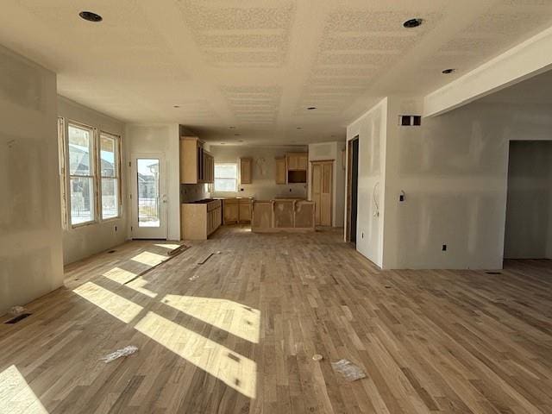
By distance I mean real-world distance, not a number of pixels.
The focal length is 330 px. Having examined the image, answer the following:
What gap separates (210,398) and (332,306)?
74.6 inches

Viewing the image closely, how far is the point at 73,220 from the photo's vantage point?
5699mm

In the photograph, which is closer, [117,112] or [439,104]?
[439,104]

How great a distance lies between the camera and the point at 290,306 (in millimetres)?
3656

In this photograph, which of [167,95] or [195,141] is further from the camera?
[195,141]

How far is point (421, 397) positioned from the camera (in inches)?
82.9

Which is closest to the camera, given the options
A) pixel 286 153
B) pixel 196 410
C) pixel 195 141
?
pixel 196 410

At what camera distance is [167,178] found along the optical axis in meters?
7.71

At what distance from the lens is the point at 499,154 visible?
5273mm

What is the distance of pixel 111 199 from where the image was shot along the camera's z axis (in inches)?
279

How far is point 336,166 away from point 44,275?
836cm

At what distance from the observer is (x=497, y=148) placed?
5.27m

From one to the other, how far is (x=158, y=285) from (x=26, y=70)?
2.89 meters

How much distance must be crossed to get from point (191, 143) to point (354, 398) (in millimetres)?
6799

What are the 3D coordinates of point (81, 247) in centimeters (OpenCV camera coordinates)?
(-345, 71, 586)

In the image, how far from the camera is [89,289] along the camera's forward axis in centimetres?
418

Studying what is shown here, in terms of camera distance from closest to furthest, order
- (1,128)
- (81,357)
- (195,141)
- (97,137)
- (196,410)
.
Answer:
(196,410), (81,357), (1,128), (97,137), (195,141)

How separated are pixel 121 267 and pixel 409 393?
14.9 feet

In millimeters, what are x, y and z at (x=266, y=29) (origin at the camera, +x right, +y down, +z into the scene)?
(-79, -1542, 2873)

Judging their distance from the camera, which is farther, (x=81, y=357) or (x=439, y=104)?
(x=439, y=104)

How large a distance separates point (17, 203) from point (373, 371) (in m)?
3.86

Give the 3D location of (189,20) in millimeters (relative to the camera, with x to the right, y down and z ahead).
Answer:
(-709, -1527, 2701)

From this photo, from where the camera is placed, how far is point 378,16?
265 centimetres
